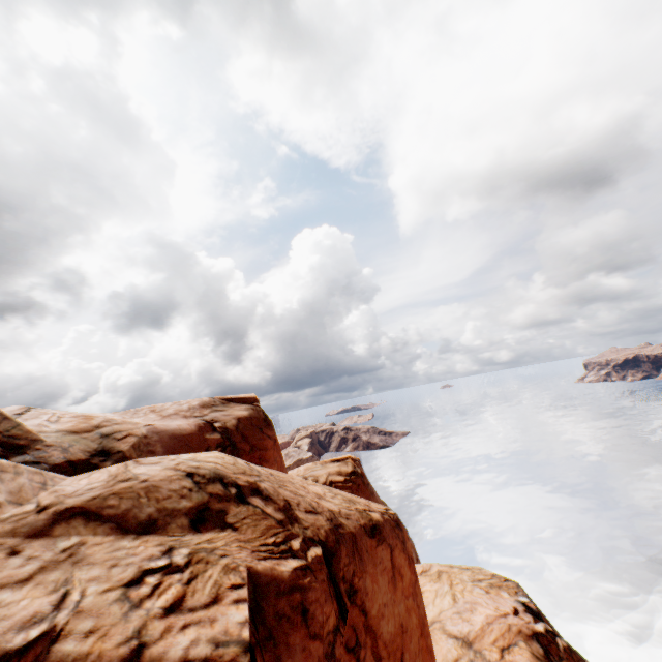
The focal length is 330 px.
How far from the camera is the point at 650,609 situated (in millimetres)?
32906

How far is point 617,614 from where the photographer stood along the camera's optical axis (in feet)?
109

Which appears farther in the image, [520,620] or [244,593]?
[520,620]

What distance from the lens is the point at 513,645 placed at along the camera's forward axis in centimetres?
1410

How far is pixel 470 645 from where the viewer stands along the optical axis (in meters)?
14.7

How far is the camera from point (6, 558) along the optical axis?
5.88m

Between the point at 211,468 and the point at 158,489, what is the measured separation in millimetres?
1878

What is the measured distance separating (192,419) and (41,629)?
1266cm

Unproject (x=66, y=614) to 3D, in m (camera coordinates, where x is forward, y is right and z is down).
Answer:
(5.07, -4.05, 4.35)

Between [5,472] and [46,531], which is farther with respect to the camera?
[5,472]

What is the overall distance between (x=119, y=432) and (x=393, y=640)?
12.1 m

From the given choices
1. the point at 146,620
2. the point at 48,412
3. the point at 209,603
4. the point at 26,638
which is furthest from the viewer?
the point at 48,412

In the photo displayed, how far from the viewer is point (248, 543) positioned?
8086 mm

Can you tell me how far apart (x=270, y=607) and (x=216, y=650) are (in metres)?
1.83

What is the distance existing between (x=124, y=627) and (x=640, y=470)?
3513 inches

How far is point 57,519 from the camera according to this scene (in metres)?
6.99

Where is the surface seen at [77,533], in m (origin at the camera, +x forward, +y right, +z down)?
(6.91, -5.30, 4.22)

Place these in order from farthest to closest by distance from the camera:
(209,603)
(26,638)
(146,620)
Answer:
1. (209,603)
2. (146,620)
3. (26,638)

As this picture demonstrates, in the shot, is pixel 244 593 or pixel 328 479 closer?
pixel 244 593

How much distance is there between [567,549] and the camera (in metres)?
44.8

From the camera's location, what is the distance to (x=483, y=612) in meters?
15.7

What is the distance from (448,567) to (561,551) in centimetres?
3770

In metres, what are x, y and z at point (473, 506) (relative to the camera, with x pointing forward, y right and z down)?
(63.28, 27.19, 33.52)
